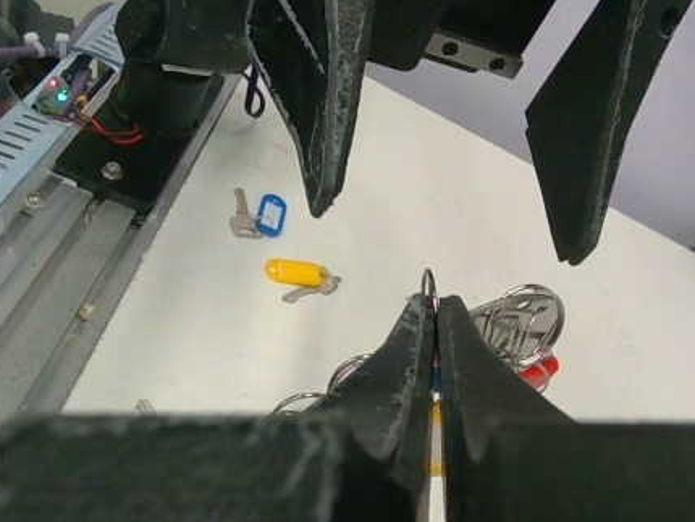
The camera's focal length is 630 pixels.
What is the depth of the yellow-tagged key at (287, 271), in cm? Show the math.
True size ≈ 5.0 cm
Edge pixels: (265, 268), (329, 277)
Size in the image = √((329 - 265)² + (277 - 268)²) = 65 px
Depth = focal length × true size / size in the image = 630 × 5.0 / 65 = 48.5 cm
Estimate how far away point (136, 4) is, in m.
0.427
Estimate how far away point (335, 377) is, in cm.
44.5
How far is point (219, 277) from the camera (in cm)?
44.9
